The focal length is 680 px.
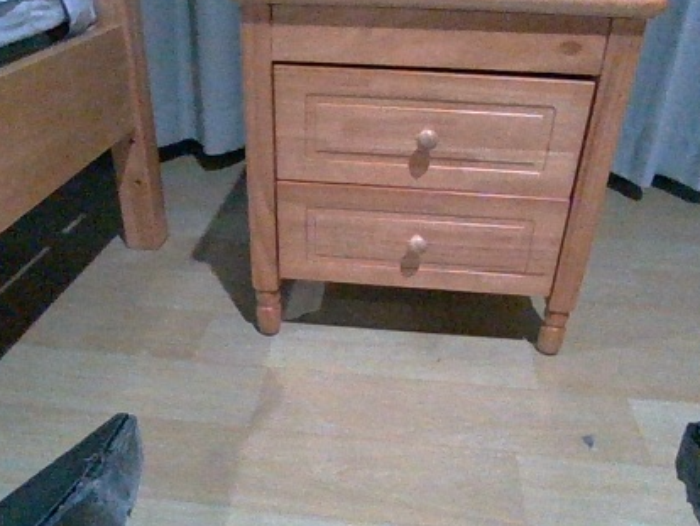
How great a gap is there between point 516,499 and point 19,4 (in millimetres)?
773

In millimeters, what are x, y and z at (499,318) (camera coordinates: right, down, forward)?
(227, 86, 1026)

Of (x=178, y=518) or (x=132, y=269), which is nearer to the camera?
(x=178, y=518)

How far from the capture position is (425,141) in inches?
31.61

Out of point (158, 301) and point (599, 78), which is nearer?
point (599, 78)

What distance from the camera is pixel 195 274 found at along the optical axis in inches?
44.11

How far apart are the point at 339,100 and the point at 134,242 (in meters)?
0.53

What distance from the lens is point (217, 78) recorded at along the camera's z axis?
1.30 m

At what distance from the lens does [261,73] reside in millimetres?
775

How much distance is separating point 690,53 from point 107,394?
1142 mm

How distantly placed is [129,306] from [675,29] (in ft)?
3.43

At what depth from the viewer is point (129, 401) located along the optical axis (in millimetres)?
831

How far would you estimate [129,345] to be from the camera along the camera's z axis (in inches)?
36.74

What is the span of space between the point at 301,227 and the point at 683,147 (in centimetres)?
88.3

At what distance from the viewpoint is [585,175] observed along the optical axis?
2.607 feet

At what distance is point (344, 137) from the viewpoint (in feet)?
2.66

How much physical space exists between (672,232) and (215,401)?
3.142 feet

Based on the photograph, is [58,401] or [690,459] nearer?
[690,459]

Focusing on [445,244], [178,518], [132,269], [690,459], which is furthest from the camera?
[132,269]

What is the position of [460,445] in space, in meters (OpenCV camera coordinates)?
(0.130, 0.214, 0.780)

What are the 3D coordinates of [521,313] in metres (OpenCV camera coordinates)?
(0.265, 0.079, 1.042)

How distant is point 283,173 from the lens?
0.84 meters

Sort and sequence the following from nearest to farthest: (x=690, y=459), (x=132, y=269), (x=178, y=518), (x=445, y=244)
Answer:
(x=690, y=459), (x=178, y=518), (x=445, y=244), (x=132, y=269)
